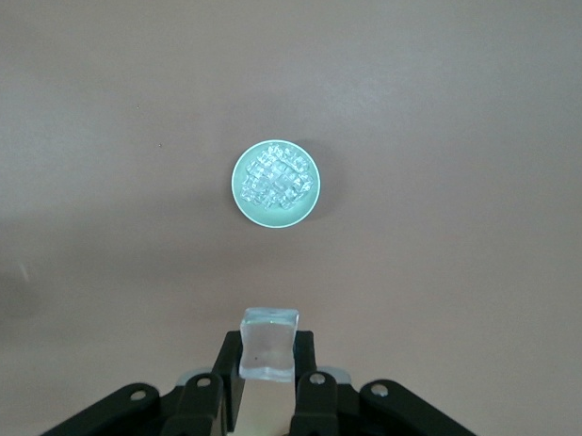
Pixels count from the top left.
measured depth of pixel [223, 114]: 0.578 m
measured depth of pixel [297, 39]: 0.548 m
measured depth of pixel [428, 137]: 0.574 m
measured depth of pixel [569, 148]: 0.570 m
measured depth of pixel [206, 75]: 0.565 m
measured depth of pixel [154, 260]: 0.637 m
